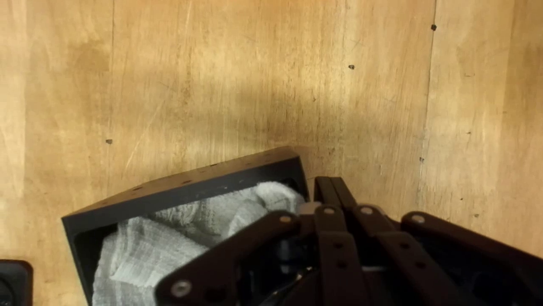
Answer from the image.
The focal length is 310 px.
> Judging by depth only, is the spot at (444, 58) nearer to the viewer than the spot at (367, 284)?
No
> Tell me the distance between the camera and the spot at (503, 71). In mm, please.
304 millimeters
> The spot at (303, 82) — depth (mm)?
299 millimeters
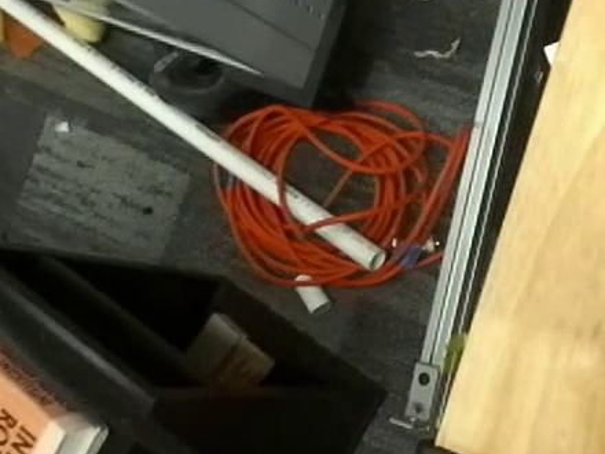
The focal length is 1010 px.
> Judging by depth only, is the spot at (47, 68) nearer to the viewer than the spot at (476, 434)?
No
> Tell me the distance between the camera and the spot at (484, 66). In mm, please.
1334 millimeters
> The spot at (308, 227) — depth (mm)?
1384 millimeters
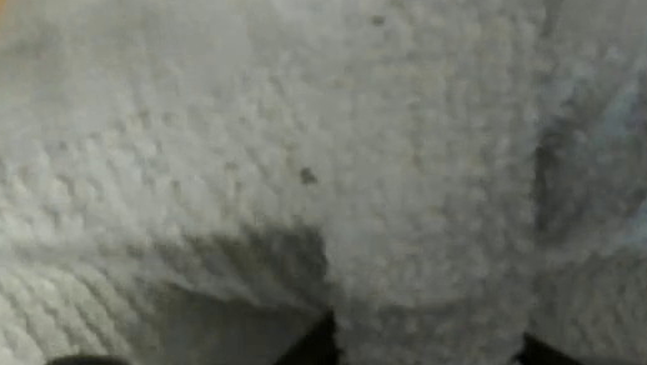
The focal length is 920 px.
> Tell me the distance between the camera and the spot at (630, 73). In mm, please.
157 millimeters
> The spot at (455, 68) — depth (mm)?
141 millimeters
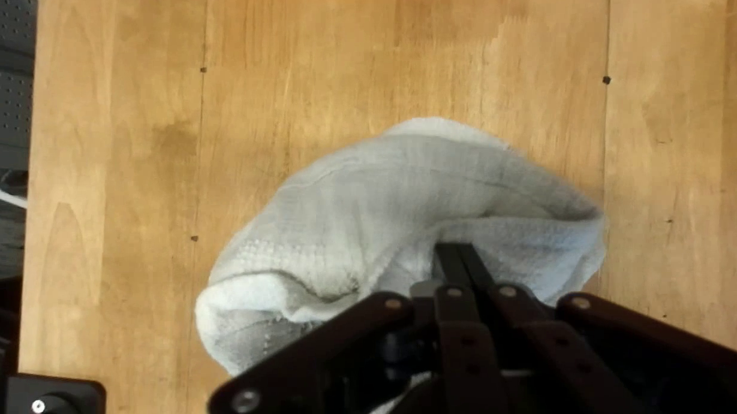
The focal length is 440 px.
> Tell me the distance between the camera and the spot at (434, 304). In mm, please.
123 millimeters
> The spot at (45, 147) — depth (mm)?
369 millimeters
